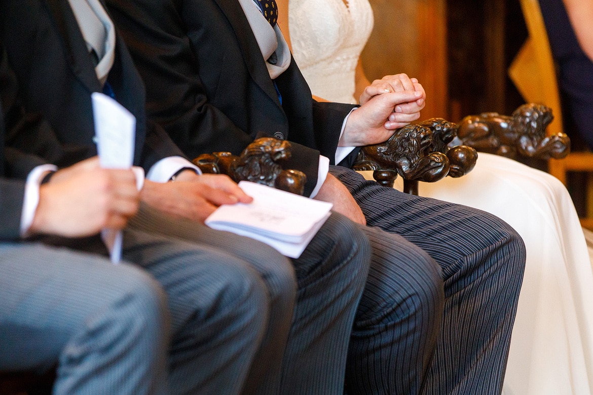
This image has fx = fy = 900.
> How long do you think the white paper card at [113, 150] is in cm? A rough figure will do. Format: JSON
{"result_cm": 19}
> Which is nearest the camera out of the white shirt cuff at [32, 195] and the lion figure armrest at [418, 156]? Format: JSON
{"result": "white shirt cuff"}
